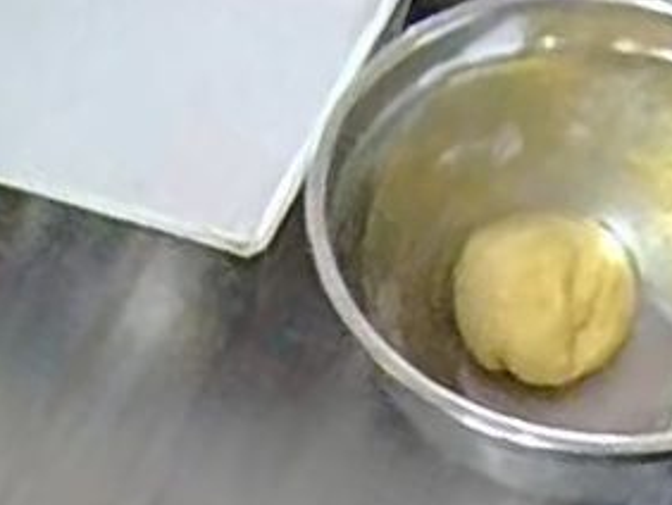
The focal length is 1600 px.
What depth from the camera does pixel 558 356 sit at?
27.75 inches

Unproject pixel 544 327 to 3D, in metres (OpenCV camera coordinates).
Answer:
(0.092, 0.033, 0.700)

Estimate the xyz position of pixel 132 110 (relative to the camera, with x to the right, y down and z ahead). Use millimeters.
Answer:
(-92, -64, 727)

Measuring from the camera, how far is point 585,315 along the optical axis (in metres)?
0.716

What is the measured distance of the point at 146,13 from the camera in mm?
751

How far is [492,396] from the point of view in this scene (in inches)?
28.60

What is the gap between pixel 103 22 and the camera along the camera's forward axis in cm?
74.8

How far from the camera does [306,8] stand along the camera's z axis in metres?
0.759

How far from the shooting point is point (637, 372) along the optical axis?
0.731m

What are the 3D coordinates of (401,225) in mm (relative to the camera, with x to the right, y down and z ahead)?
(31, -13, 743)

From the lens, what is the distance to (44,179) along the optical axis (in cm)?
69.7

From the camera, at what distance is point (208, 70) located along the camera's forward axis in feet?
2.424
